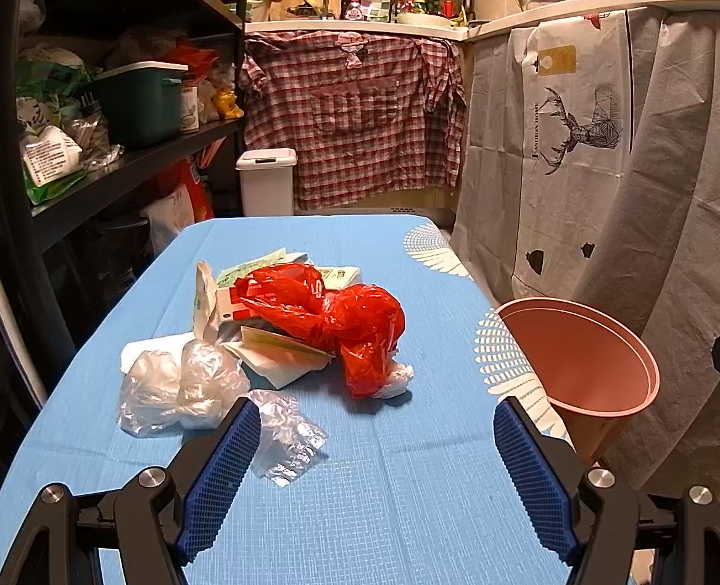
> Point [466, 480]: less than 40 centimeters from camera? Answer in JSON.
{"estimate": true}
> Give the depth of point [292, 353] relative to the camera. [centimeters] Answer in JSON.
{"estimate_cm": 32.3}
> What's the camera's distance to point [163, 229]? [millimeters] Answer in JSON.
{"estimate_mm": 717}
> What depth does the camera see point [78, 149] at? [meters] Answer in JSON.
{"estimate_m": 0.367}
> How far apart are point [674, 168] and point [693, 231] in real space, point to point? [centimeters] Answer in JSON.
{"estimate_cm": 9.6}
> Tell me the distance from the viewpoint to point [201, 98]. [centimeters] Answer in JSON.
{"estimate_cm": 101.7}
